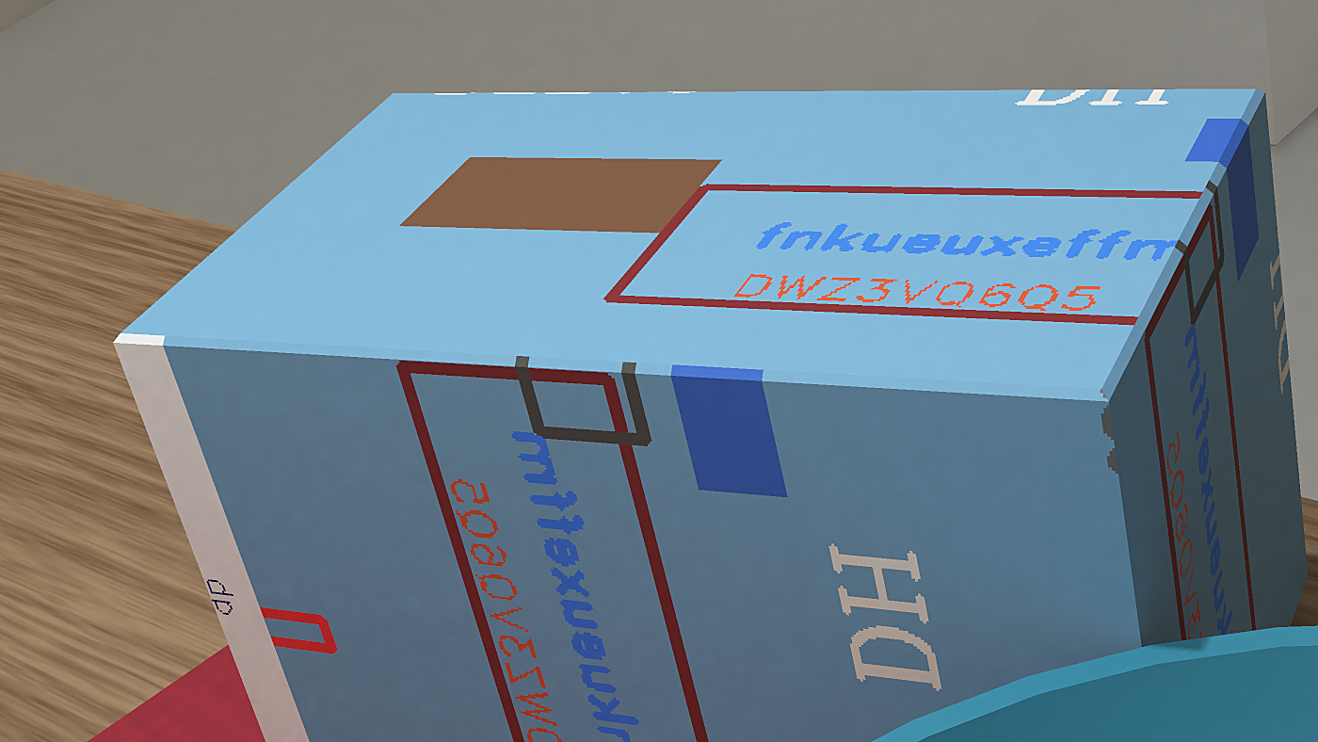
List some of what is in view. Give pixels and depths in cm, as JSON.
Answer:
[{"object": "box", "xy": [731, 409], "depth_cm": 22.9}]

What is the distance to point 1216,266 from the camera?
0.241 metres

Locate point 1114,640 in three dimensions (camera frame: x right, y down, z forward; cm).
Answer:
(4.4, 2.6, 22.5)

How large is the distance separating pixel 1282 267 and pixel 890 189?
184.3 centimetres

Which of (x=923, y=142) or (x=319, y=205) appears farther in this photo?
(x=319, y=205)

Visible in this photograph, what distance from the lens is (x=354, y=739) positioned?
0.935 ft

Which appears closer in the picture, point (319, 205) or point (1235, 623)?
point (1235, 623)

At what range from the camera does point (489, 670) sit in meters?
0.267

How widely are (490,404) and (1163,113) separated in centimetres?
8.1

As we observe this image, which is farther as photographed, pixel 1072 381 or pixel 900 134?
pixel 900 134

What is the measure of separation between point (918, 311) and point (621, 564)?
0.044m

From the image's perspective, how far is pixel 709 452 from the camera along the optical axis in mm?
234

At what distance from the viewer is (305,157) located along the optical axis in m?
2.704

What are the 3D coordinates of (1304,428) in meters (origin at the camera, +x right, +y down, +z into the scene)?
(0.506, 0.045, 1.804)

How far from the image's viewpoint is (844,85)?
2554mm

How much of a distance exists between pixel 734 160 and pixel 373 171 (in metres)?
0.049

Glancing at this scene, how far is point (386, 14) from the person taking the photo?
10.063 ft

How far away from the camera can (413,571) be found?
263mm
